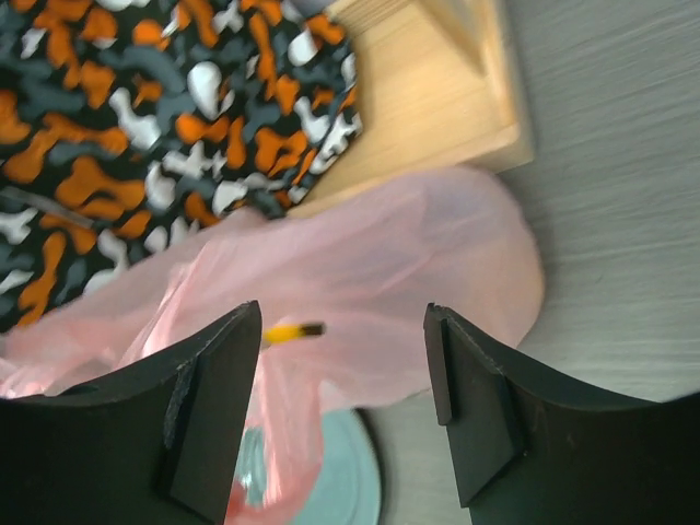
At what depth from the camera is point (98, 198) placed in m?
0.392

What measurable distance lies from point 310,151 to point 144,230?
210 mm

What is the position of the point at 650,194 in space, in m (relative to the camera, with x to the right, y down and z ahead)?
(0.232, -0.053, 0.329)

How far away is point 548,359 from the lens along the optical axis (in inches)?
14.08

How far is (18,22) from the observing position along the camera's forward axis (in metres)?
0.325

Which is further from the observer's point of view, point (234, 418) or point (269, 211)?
point (269, 211)

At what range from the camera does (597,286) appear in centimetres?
34.3

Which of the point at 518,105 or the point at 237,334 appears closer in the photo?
the point at 237,334

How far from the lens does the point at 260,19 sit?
0.449 meters

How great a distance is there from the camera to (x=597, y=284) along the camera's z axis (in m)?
0.343

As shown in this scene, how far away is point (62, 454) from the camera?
0.054 metres

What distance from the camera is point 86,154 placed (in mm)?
375

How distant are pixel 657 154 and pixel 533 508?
351 millimetres

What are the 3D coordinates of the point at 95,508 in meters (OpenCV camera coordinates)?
(-0.037, 0.036, 0.061)

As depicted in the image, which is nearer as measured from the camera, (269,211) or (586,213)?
(586,213)

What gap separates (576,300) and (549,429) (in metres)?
0.328

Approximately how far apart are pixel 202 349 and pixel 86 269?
0.329 meters
